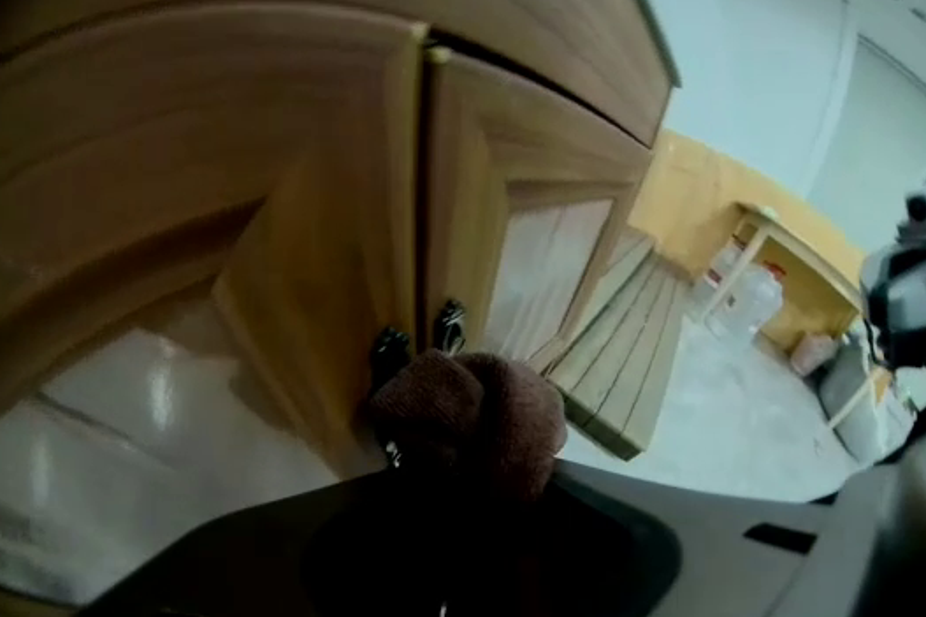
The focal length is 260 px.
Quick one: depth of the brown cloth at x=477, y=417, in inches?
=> Approximately 3.3 inches.
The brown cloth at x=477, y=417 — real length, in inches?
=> Somewhere around 2.5 inches.
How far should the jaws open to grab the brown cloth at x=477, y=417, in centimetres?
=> 4.3 centimetres
